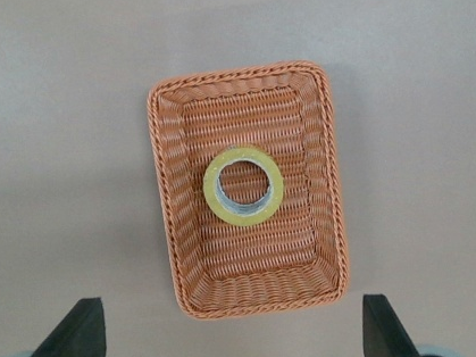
### Which should you avoid if you want the smaller object, the basket located at (286,262) or the tape?
the basket

### Should a claim that the tape takes up less space than the basket located at (286,262) be corrected?
no

